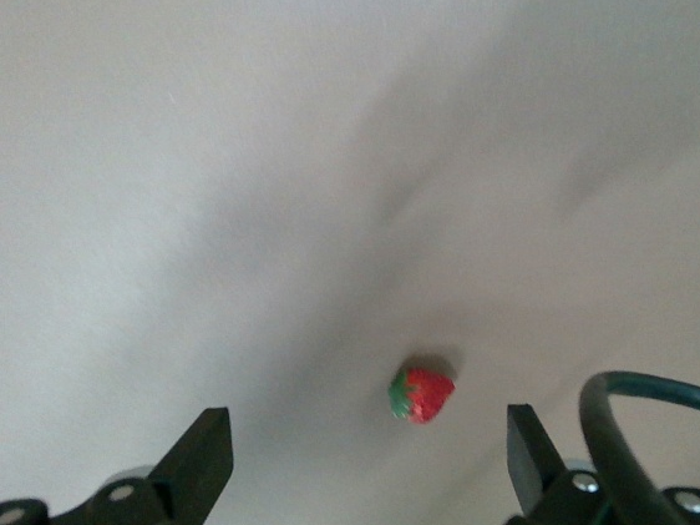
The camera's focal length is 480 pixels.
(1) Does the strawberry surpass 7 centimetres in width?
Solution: No
